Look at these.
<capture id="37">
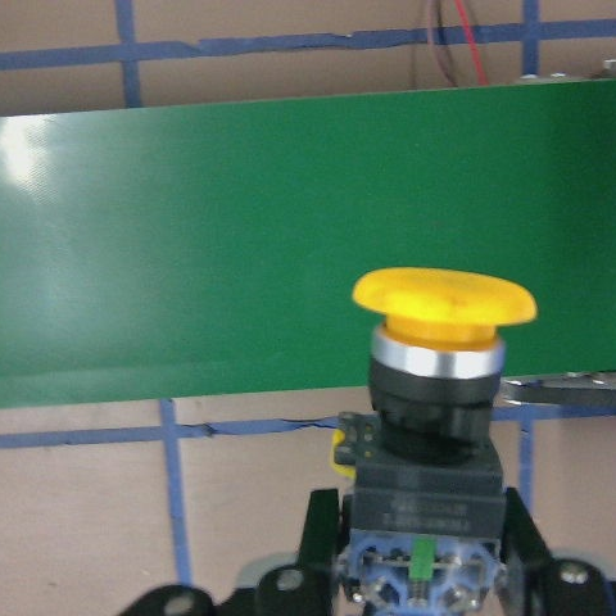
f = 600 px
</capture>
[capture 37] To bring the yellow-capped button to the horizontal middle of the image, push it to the left.
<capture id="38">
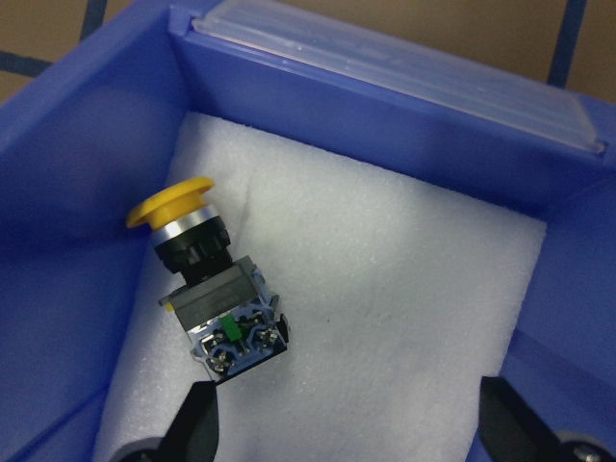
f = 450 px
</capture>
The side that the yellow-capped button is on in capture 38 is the left.
